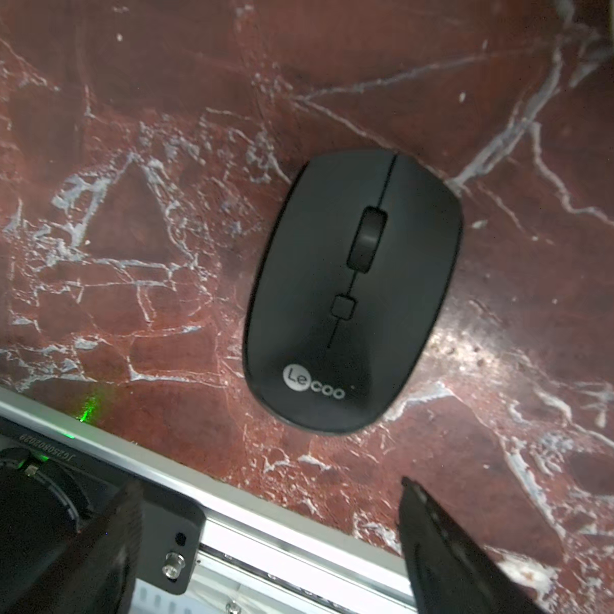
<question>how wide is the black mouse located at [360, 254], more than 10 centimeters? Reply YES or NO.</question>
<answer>NO.</answer>
